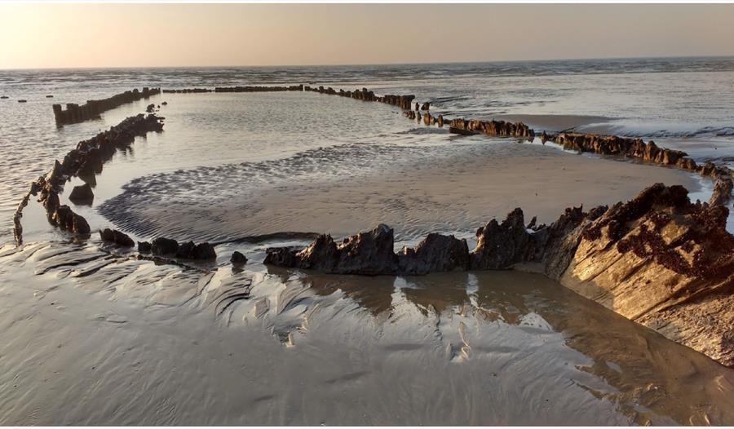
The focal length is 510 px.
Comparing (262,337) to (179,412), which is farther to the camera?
(262,337)

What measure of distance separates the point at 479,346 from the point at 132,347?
414 centimetres

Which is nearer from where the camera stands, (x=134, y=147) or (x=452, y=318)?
(x=452, y=318)

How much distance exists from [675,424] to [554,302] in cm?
262

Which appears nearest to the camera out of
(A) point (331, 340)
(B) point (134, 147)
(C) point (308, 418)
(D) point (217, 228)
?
(C) point (308, 418)

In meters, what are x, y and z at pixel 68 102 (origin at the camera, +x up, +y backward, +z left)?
(10.68, -48.31, 28.46)

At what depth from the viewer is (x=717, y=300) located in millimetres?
5848

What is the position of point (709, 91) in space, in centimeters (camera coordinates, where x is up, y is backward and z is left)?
(1060, -4381, -2954)

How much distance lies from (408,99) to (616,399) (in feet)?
128

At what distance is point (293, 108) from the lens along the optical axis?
132 ft

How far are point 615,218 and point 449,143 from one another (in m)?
15.4

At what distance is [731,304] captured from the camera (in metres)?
5.72

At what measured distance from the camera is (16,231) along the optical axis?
403 inches

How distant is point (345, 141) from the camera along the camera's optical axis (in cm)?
2331

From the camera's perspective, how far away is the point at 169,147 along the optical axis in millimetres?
22125

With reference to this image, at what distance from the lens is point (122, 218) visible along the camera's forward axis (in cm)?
1166

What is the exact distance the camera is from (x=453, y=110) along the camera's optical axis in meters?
38.7

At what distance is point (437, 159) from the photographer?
18453mm

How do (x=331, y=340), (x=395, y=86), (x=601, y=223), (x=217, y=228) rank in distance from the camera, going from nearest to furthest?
(x=331, y=340) < (x=601, y=223) < (x=217, y=228) < (x=395, y=86)

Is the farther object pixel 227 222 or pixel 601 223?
pixel 227 222

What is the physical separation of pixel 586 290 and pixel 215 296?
5.38 meters

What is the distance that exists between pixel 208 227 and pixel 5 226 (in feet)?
14.2

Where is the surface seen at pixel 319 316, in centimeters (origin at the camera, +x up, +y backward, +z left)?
(-138, -689, 65)
